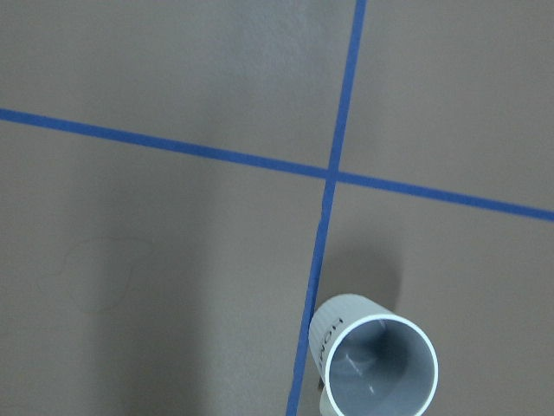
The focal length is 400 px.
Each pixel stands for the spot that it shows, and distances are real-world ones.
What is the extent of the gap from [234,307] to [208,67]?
22.3 centimetres

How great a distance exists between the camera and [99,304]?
36.3cm

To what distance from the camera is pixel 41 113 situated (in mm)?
359

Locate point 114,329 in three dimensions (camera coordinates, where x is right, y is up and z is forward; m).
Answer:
(-0.149, -0.112, 0.364)

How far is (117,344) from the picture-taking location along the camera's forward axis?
364 millimetres

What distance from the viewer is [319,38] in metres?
0.377

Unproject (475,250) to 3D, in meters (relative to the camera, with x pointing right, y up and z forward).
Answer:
(0.192, -0.043, 0.390)

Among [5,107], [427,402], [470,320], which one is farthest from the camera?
[470,320]

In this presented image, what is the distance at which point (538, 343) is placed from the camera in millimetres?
394

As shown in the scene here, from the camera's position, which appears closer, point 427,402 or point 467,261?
point 427,402

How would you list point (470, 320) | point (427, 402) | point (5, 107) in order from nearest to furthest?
point (427, 402), point (5, 107), point (470, 320)

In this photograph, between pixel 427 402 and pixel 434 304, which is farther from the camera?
pixel 434 304

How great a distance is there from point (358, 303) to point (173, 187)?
0.195 metres

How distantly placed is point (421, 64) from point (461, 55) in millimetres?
41

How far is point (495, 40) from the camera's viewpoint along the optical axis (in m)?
0.390

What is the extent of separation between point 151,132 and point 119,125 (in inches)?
1.14

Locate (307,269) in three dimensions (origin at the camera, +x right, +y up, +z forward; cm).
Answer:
(2.8, -6.0, 37.8)

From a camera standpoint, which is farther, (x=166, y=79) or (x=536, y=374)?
(x=536, y=374)

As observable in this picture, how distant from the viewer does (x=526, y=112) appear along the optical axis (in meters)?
0.393

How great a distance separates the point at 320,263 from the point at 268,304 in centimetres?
6.2

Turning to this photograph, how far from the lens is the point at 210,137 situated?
1.218ft

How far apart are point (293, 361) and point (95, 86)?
312 millimetres

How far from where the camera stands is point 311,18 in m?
0.376
